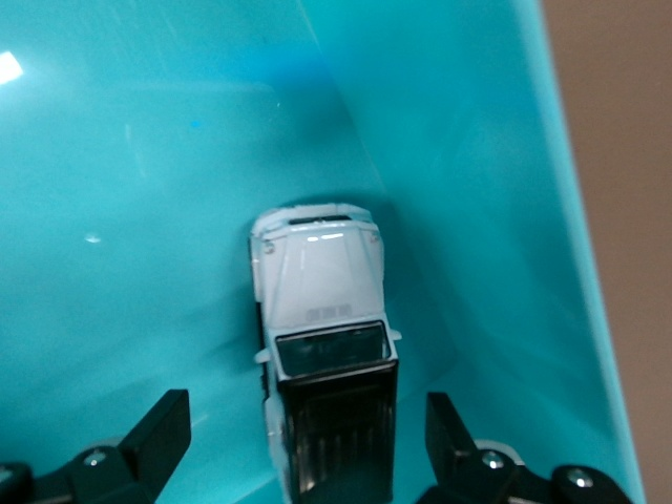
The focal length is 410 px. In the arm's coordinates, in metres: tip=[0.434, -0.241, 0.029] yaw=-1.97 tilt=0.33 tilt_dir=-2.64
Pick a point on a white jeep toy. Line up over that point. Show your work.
White jeep toy: pixel (323, 348)
Spot straight below the gripper: (311, 401)
Offset right in the picture ≈ 0.004 m
Offset up in the picture ≈ 0.029 m
Picture right, in the arm's axes = (cos(yaw), sin(yaw)) = (cos(-1.97), sin(-1.97)) = (-0.389, -0.921)
Picture up, in the arm's axes = (-sin(yaw), cos(yaw)) = (0.921, -0.389)
Move = offset right · picture right + offset up · picture up = 0.004 · (-0.389, -0.921) + 0.029 · (0.921, -0.389) = (0.025, -0.015) m
Goal = tip + move = (0.434, -0.241) + (0.025, -0.015) = (0.459, -0.256) m
Length of the move = √(0.025² + (-0.015)²) = 0.029 m
Lined up to begin with (within 0.02 m)? 0.029 ≥ 0.02, so no
